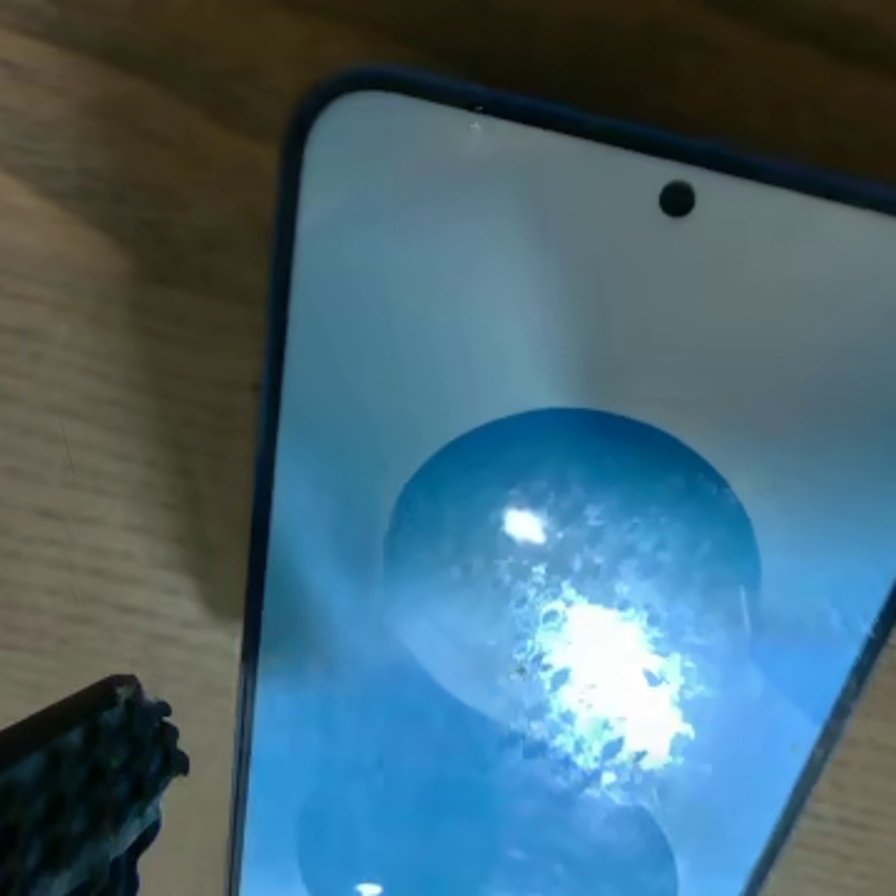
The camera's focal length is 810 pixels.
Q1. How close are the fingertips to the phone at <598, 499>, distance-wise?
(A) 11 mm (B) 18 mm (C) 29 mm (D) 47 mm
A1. C

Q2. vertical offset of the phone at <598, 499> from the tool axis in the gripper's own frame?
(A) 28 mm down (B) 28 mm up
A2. B

